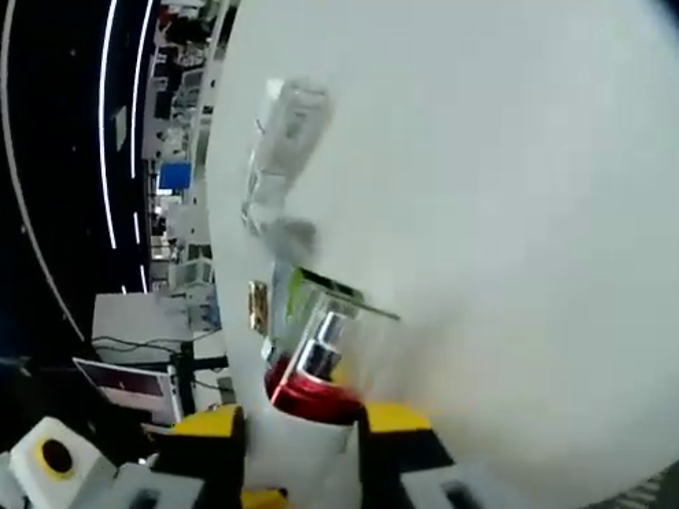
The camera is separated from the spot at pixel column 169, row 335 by 393.1 cm.
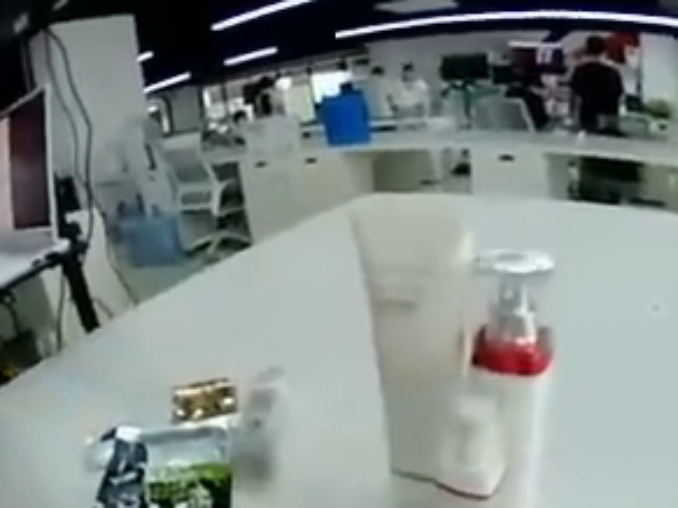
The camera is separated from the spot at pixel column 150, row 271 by 359.5 cm.
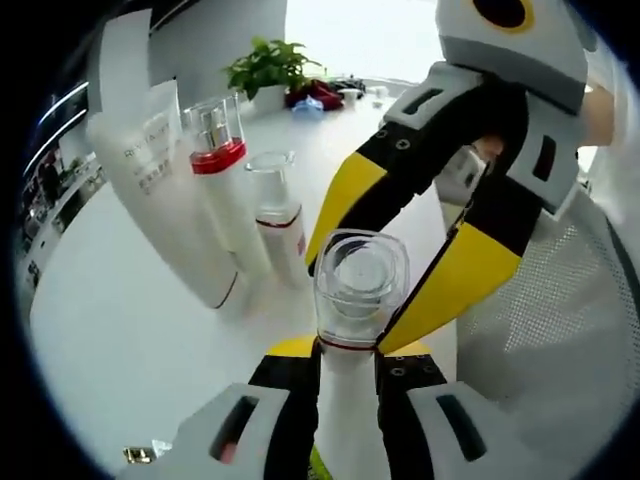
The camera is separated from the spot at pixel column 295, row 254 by 15.7 cm.
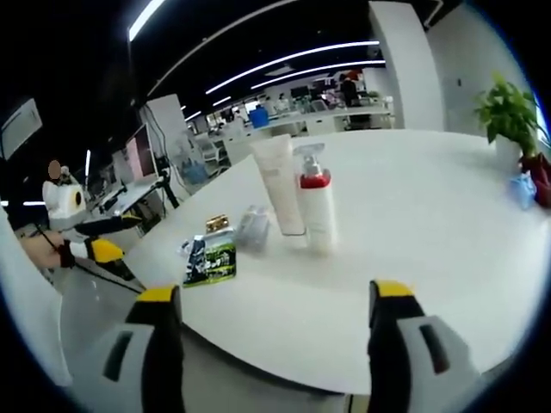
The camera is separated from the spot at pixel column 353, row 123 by 286.4 cm.
